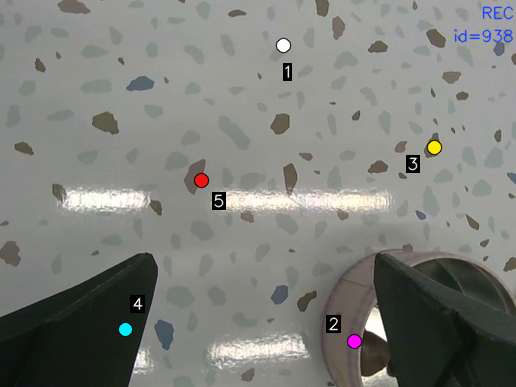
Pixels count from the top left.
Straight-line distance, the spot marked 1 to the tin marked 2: 9.2 inches.
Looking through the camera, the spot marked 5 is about 11.4 inches away.
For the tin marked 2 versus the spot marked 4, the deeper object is the tin marked 2.
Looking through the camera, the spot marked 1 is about 12.2 inches away.
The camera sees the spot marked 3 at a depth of 12.9 inches.
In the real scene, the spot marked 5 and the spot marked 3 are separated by 8.2 inches, point to point.
